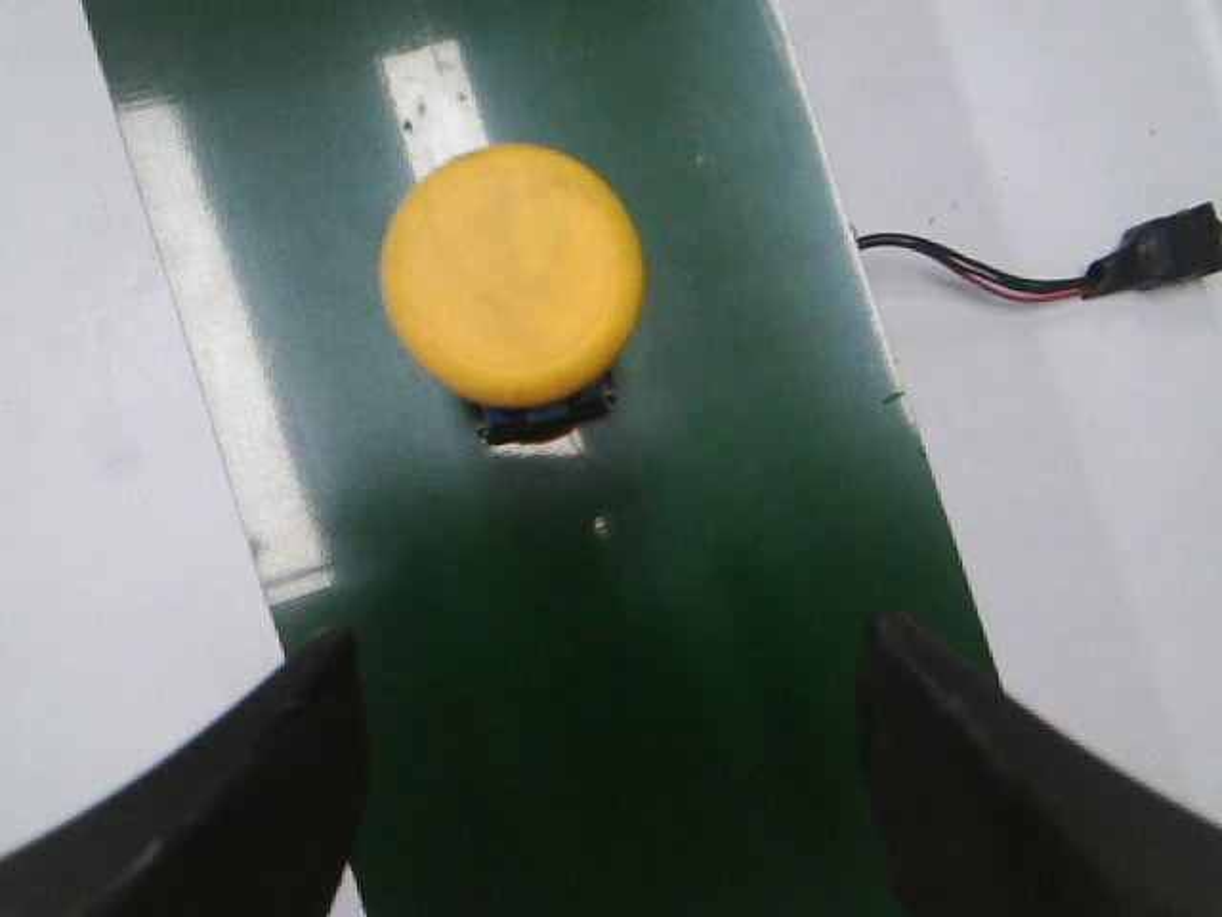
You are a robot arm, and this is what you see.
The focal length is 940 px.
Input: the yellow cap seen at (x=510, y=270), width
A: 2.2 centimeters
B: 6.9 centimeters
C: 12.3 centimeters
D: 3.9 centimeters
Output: D: 3.9 centimeters
